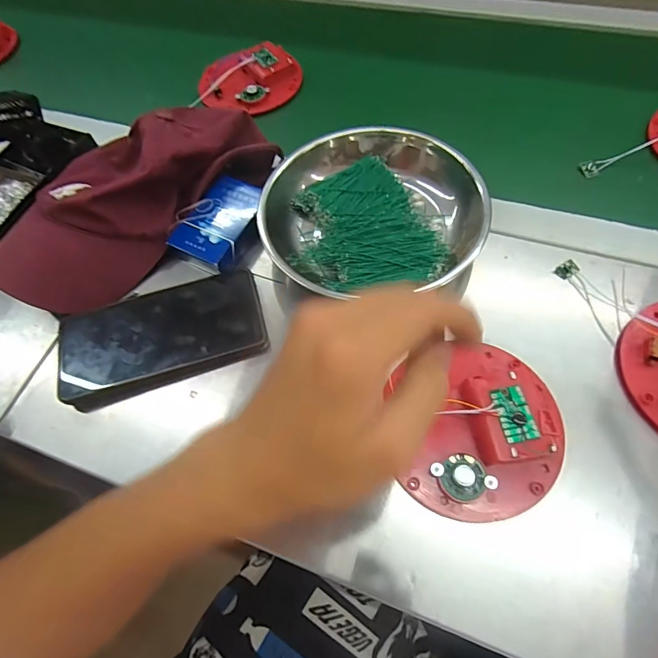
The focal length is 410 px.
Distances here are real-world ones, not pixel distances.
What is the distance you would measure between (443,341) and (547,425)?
0.138 m

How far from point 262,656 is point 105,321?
0.958ft

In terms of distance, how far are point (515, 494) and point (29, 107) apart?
0.546 metres

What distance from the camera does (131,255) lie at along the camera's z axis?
1.209ft

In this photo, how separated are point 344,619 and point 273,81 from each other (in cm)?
54.5

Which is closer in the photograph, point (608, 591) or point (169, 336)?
point (169, 336)

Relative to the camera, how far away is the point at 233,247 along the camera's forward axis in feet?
1.172

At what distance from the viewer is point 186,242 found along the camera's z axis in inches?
14.10

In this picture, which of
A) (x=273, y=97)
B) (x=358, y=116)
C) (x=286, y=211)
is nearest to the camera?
(x=286, y=211)

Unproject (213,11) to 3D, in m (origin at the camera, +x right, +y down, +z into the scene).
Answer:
(-0.275, -0.755, 0.973)

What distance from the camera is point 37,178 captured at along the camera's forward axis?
1.389 ft

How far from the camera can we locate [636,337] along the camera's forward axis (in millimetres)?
304

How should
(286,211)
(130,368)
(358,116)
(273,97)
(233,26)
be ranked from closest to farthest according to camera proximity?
1. (130,368)
2. (286,211)
3. (273,97)
4. (358,116)
5. (233,26)

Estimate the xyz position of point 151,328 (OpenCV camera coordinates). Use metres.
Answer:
(-0.146, 0.000, 0.336)

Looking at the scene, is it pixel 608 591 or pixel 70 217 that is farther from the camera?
pixel 608 591

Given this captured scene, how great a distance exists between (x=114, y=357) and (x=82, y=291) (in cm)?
8.3

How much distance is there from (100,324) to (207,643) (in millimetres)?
279

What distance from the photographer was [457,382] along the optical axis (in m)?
0.298

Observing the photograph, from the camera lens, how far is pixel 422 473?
27.2 centimetres

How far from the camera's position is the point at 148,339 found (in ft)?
1.087

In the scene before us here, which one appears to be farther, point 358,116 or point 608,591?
point 358,116

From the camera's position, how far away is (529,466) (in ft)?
0.888

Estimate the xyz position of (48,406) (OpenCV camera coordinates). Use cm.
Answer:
(-22.6, 6.3, 33.0)
